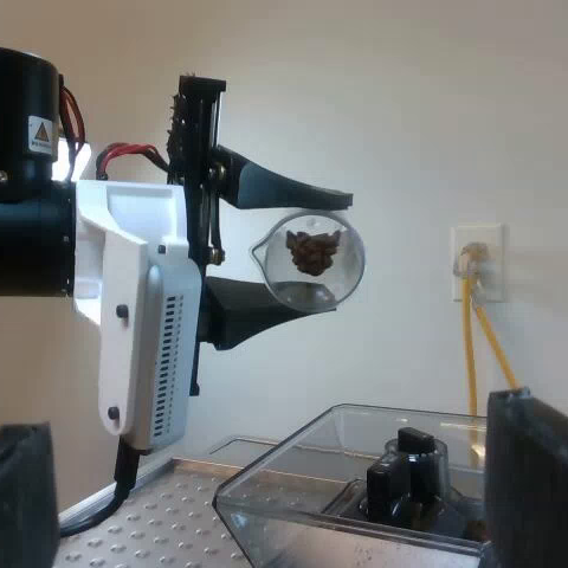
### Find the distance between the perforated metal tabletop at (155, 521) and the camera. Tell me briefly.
45.9 centimetres.

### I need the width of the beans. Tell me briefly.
Approximately 2.4 centimetres.

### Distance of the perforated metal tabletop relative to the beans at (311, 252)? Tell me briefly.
My estimate is 20.2 centimetres.

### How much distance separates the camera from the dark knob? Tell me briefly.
Depth: 37.1 centimetres.

